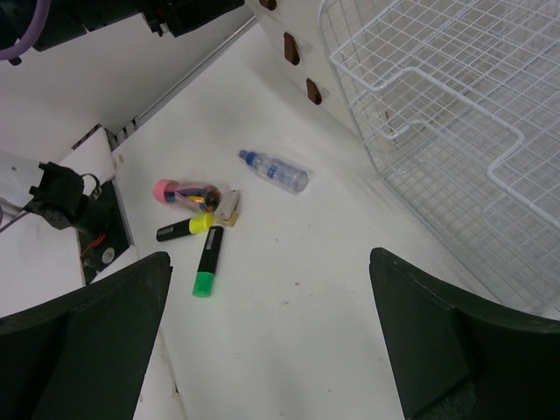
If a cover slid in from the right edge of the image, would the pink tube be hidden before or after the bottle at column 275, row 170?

after

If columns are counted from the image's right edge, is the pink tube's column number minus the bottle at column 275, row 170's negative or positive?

positive

